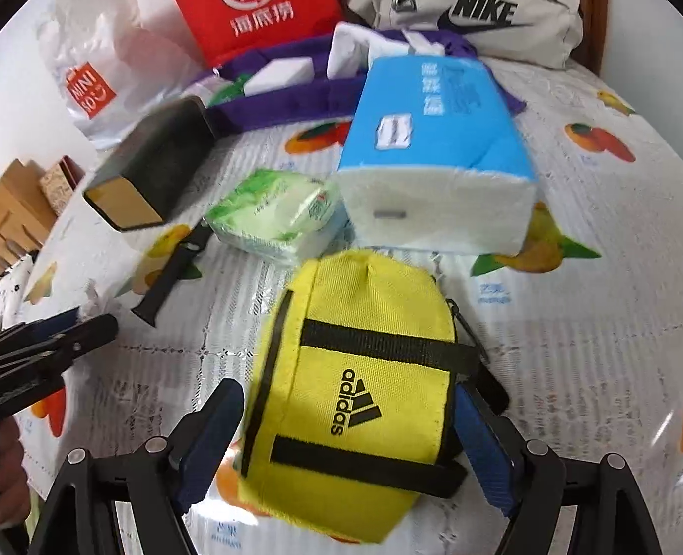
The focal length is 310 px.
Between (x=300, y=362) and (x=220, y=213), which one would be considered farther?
(x=220, y=213)

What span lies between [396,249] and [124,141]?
0.888 ft

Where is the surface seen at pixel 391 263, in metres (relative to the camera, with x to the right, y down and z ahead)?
(0.021, -0.006, 0.125)

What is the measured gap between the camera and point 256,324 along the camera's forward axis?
153 millimetres

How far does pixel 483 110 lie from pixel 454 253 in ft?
0.26

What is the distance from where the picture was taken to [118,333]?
17.1 cm

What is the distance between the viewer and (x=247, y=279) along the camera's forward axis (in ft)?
0.56

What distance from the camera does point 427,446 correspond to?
9.4 cm

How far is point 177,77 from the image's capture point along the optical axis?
0.36 metres

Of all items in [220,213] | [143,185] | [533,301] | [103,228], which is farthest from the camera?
[103,228]

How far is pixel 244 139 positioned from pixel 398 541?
321mm

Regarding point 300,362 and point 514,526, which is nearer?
point 514,526

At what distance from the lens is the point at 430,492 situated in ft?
0.28

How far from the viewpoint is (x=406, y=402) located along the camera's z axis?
10.0cm

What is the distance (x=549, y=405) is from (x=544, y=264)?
75mm

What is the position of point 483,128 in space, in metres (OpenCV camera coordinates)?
(0.065, -0.070, 0.119)

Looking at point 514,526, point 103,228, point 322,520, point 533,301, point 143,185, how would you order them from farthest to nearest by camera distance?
1. point 103,228
2. point 143,185
3. point 533,301
4. point 322,520
5. point 514,526

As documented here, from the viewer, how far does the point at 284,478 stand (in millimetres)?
89

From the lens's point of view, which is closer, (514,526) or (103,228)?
(514,526)

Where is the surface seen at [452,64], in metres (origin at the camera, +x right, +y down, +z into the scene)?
(0.074, -0.147, 0.162)

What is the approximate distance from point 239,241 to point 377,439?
0.414 ft

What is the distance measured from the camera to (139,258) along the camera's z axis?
0.21 metres
